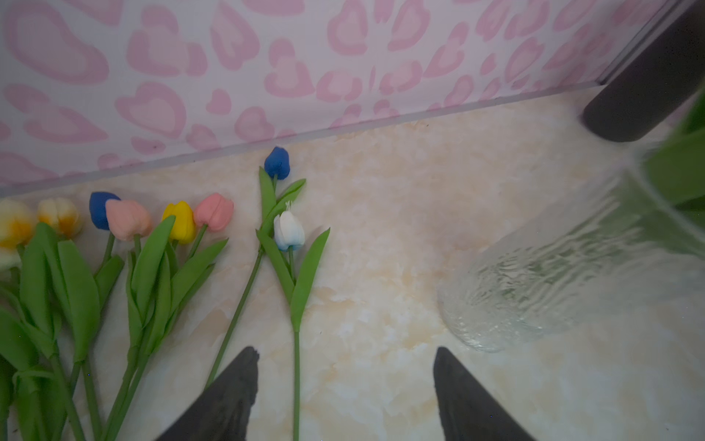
From the wrist camera's view, which side of the blue tulip seen at (x=277, y=163) faces away from the gripper: right or left?
Answer: Left
If this photo were turned upside down, which would then appear higher in it: the blue tulip seen at (x=277, y=163) or the white-blue tulip seen at (x=289, y=231)?
Answer: The white-blue tulip
